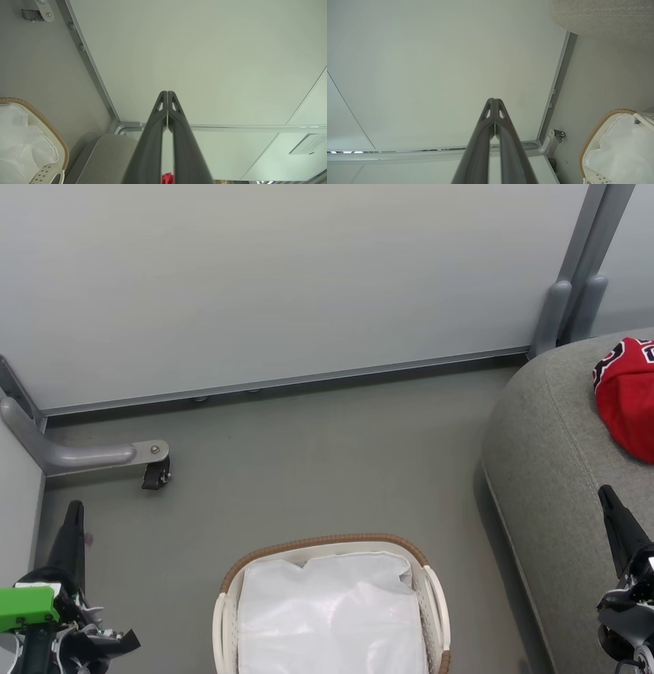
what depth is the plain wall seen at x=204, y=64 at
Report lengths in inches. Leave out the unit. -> 23.6
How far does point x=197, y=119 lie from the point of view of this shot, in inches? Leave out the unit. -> 33.3
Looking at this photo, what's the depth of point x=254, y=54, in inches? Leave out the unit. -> 21.2
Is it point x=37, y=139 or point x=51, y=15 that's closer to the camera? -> point x=37, y=139
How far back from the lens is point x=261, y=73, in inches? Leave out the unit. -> 23.2
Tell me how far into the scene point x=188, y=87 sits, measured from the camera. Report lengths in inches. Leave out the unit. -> 27.4
